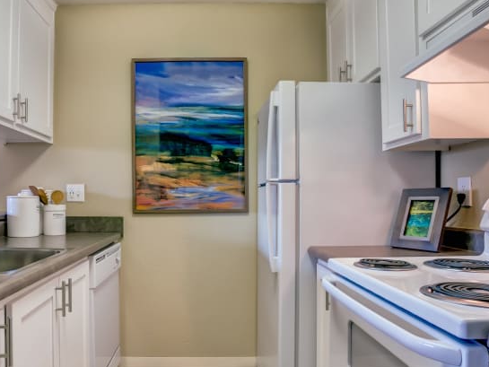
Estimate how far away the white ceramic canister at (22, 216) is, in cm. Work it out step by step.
Opposite edges: (24, 189), (24, 237)
True span ≈ 26.7 cm
Span in pixels = 237 − 189 = 48 px
Focal length ≈ 400 px
Distance from the camera = focal length × true span / span in pixels = 400 × 26.7 / 48 = 222.5 cm
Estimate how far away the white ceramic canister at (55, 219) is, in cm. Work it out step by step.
Opposite edges: (54, 204), (54, 235)
True span ≈ 18.7 cm
Span in pixels = 235 − 204 = 31 px
Distance from the camera = focal length × true span / span in pixels = 400 × 18.7 / 31 = 241.3 cm
